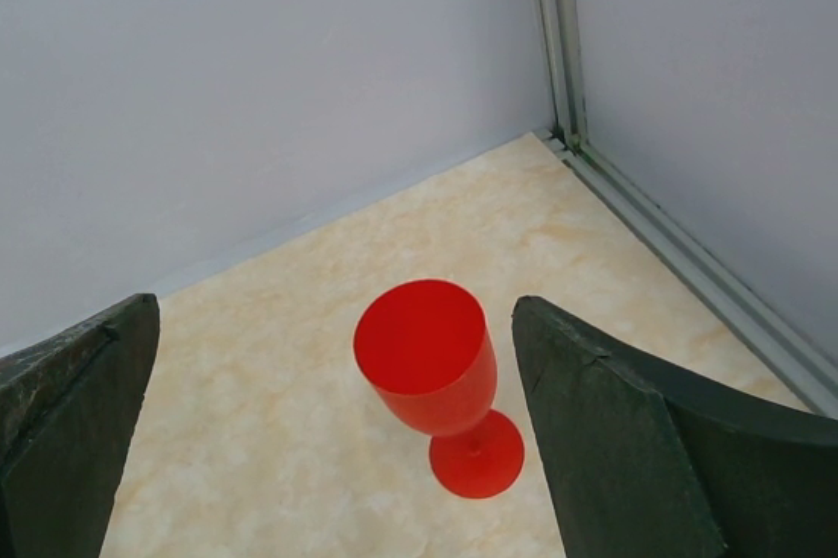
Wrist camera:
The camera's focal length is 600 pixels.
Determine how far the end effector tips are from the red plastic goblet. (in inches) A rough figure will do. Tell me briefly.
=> The red plastic goblet is located 10 inches from the end effector's fingertips.
